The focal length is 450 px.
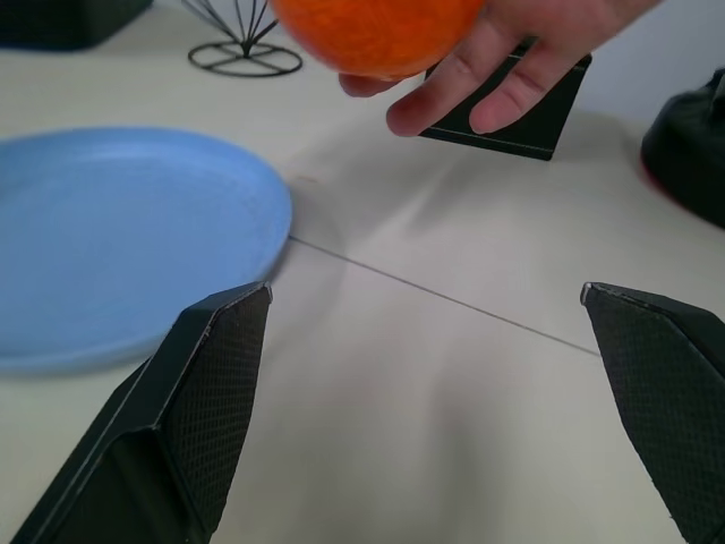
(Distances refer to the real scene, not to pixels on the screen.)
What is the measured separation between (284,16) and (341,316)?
133mm

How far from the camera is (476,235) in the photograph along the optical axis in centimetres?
30.5

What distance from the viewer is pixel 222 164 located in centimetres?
29.5

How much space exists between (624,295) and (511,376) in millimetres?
130

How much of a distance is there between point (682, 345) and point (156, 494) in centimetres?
8.1

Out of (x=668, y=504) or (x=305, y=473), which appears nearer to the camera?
(x=668, y=504)

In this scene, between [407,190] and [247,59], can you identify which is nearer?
[407,190]

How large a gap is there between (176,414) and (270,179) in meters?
0.235

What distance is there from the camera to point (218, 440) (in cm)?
7.2

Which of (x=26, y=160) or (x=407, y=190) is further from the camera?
(x=407, y=190)

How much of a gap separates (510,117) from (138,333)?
200 mm

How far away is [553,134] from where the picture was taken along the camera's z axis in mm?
391

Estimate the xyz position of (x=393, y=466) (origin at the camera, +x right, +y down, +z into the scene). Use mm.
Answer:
(13, 72, 165)

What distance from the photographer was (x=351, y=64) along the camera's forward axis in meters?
0.149

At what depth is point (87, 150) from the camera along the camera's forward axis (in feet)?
0.945

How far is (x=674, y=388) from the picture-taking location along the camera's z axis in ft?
0.236

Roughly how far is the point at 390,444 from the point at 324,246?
13.0 cm

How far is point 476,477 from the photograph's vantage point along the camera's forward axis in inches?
6.57

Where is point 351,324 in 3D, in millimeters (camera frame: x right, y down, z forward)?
(-3, 26, 220)

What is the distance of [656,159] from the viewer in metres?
0.386

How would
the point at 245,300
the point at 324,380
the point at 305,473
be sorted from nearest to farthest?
1. the point at 245,300
2. the point at 305,473
3. the point at 324,380

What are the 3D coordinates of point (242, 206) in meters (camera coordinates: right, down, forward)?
(-0.070, -0.039, 0.275)

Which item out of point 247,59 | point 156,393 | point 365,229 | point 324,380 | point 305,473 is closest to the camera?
point 156,393
